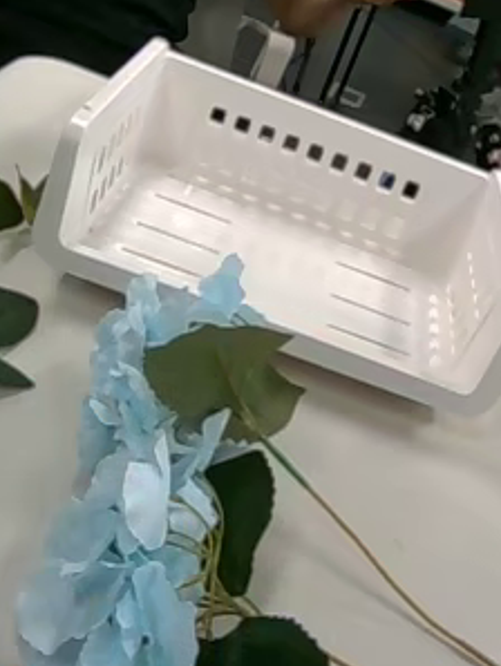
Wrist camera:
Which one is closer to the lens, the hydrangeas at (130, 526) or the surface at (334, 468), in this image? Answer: I'd say the hydrangeas at (130, 526).
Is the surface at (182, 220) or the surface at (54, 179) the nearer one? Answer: The surface at (54, 179) is the nearer one.
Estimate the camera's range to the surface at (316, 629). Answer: Its depth is about 49.2 centimetres.
